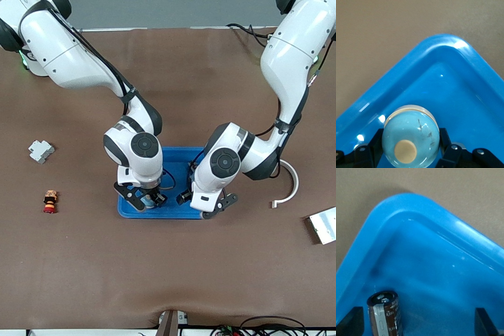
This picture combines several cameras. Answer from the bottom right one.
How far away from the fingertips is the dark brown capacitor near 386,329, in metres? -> 0.034
